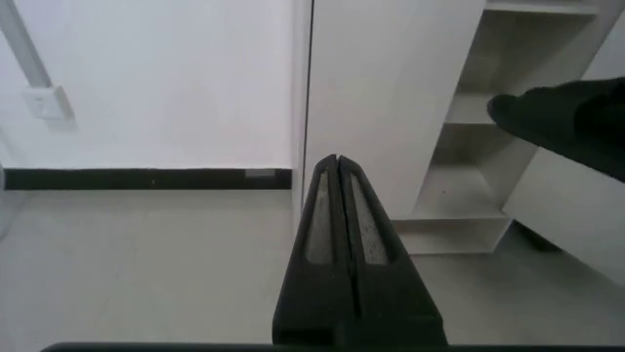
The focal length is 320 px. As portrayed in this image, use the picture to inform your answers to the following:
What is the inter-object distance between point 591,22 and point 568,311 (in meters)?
0.58

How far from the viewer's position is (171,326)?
0.59 m

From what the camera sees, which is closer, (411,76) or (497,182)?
(411,76)

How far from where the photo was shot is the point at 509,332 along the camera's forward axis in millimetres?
641

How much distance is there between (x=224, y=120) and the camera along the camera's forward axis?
0.75m

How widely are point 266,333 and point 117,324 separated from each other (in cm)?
28.0

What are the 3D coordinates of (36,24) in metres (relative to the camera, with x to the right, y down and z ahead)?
(-0.529, -0.298, 0.611)

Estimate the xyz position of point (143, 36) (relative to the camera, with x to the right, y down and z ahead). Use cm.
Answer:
(-33.8, -28.9, 64.0)

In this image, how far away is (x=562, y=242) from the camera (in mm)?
605

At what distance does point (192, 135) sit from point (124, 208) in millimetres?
252

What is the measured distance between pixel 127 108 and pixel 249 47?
12.29 inches

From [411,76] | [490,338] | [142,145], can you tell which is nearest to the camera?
[411,76]

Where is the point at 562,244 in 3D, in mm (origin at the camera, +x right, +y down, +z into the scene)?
(491, 128, 605)

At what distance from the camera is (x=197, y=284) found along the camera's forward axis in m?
0.66

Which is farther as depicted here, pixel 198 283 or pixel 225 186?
pixel 225 186

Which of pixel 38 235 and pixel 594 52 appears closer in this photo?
pixel 594 52

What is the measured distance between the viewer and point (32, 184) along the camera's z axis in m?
0.79

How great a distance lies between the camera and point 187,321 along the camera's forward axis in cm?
60.3

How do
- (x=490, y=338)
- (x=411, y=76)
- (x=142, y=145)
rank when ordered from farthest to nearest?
(x=142, y=145) → (x=490, y=338) → (x=411, y=76)

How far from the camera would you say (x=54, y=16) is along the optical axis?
60.6 cm

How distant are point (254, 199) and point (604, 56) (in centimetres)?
73.5

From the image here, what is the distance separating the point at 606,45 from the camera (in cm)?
47.6

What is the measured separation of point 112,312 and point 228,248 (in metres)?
0.25
